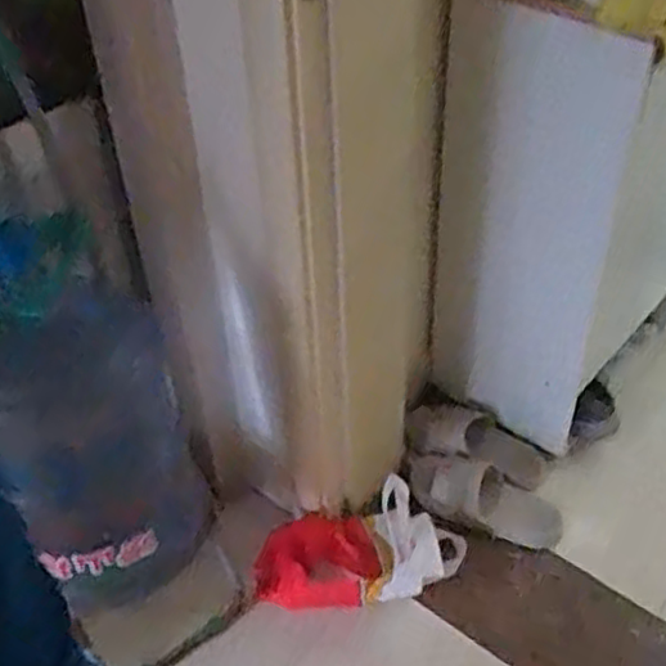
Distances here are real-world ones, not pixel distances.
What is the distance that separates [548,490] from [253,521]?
0.544m

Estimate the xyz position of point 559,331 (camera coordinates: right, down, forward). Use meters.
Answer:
(0.420, -0.004, 1.561)

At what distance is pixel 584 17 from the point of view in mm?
1130

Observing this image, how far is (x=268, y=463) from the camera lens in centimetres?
159.0

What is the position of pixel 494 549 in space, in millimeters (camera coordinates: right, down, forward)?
(277, 373, 1446)

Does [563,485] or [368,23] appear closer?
[368,23]

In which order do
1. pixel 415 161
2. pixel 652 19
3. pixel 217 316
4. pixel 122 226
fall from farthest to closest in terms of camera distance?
pixel 415 161 → pixel 217 316 → pixel 122 226 → pixel 652 19

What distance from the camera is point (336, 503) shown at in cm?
149.4

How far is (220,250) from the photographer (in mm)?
1207

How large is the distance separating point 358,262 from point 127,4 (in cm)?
64.6

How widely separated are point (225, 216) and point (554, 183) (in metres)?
0.578

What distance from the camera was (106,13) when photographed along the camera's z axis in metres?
1.034

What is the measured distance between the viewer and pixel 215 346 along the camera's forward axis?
54.28 inches

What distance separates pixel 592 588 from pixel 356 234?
0.731 metres

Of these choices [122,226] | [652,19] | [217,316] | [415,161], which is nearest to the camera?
[652,19]

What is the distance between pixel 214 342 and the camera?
1.373 m

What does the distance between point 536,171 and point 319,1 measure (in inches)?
25.18

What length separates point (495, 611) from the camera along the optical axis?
136.2 cm

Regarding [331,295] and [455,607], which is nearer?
[331,295]

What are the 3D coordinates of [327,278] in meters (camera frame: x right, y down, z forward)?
(-0.006, -0.071, 1.135)

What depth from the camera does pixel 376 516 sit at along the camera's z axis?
55.83 inches

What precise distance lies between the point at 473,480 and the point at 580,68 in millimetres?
726

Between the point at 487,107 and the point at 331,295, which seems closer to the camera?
the point at 331,295
